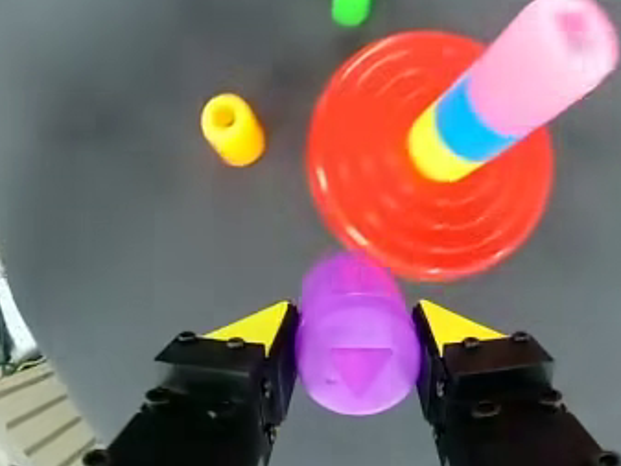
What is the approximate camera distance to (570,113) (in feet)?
0.83

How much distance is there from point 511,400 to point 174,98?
271 millimetres

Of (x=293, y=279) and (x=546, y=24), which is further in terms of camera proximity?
(x=293, y=279)

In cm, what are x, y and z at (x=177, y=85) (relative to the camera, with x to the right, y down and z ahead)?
(-10.0, -10.3, 26.0)

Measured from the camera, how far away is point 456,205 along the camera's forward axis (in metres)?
0.23

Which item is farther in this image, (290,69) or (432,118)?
(290,69)

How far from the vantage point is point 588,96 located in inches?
9.94

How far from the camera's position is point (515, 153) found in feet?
0.75

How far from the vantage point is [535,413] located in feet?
0.21

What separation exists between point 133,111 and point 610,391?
0.45 m

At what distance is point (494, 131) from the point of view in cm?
14.4

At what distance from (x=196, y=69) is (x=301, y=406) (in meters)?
0.25

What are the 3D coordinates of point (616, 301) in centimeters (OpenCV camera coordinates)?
(24.5, 6.9, 24.6)

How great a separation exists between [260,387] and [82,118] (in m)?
0.28

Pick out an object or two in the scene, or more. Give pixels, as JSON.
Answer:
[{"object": "purple cylinder", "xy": [356, 361]}]

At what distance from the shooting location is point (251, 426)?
7.3cm

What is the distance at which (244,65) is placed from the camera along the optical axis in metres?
0.26

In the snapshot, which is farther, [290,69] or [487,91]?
[290,69]
